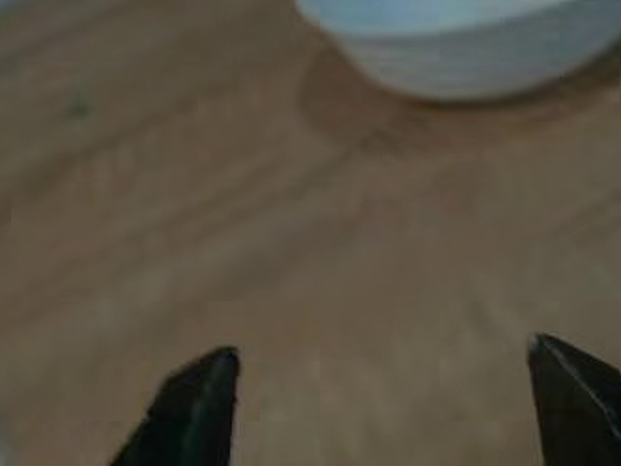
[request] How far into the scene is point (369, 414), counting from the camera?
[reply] 20.4 cm
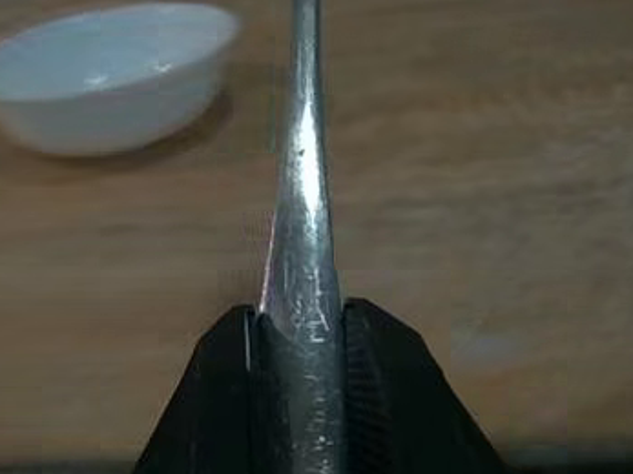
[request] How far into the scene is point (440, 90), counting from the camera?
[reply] 41.0 cm
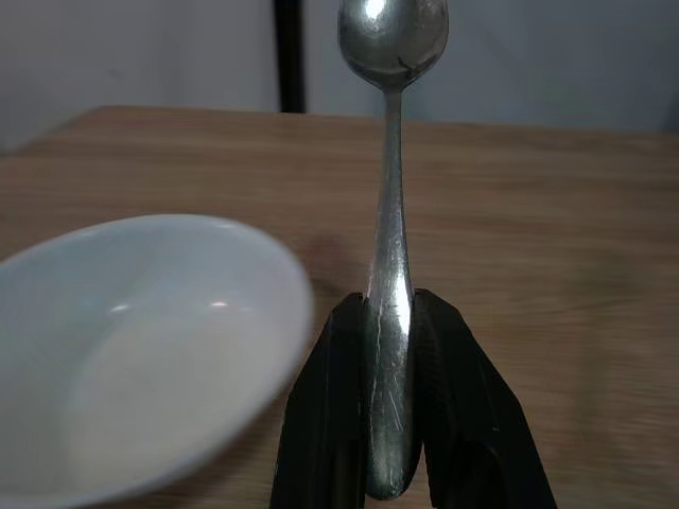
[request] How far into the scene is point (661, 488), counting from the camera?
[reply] 14.5 cm
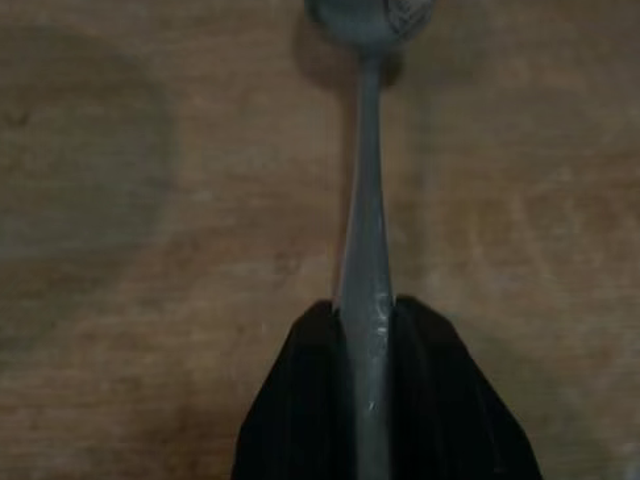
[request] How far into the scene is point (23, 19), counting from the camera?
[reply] 16.8 cm
